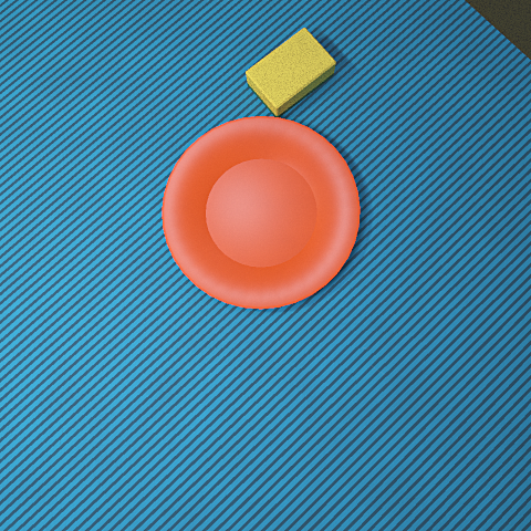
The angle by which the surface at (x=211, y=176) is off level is 19°.
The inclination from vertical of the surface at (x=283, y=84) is 90°.
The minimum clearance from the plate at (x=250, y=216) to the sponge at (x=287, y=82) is 0.5 centimetres.
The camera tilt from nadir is 8°.
